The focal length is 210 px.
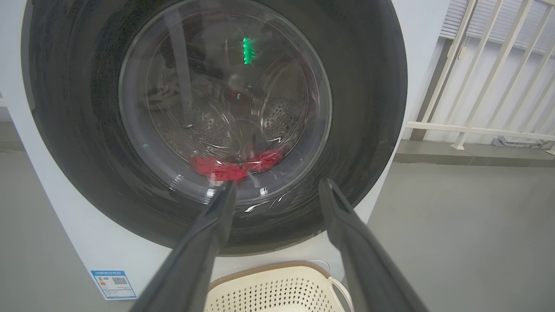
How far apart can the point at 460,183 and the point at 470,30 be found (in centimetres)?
93.8

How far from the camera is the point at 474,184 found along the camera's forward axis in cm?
128.6

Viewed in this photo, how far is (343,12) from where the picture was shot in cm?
23.8

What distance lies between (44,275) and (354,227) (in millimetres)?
885

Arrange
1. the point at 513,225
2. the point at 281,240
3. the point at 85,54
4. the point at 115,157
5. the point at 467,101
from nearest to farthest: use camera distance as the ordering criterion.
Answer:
1. the point at 85,54
2. the point at 115,157
3. the point at 281,240
4. the point at 513,225
5. the point at 467,101

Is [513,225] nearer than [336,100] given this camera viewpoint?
No

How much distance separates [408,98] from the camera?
354 millimetres

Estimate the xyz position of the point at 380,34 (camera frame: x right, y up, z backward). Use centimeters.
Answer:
(12.3, 16.1, -24.7)

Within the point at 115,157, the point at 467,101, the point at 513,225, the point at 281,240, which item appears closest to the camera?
the point at 115,157

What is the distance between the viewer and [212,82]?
0.336m

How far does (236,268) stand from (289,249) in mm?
133

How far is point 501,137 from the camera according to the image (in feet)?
5.329

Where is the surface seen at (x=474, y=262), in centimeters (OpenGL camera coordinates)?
(72.5, -34.7, -74.9)

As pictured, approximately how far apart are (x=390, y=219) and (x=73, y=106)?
105.6cm

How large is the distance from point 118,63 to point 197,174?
225 millimetres

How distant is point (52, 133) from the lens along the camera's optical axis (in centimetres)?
26.0

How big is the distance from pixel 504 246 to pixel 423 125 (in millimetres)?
961

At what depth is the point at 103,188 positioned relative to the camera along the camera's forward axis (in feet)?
1.030

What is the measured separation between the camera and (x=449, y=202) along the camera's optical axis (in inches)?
42.83

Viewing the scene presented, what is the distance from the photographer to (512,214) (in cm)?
103.3

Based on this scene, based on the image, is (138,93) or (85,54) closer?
(85,54)

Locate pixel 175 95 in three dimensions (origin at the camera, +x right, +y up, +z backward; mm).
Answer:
(-167, 120, -341)
